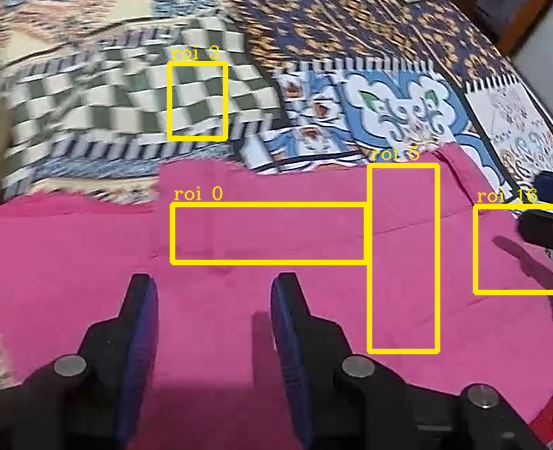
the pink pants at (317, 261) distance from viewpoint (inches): 6.7
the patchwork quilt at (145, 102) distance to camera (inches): 8.9
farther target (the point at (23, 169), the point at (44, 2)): point at (44, 2)
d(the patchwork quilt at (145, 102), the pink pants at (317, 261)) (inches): 5.3
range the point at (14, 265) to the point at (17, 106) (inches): 5.5
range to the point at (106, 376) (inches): 3.0
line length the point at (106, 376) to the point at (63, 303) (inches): 2.9
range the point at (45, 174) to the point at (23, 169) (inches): 1.1
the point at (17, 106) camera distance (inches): 8.8
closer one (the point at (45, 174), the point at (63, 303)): point at (63, 303)
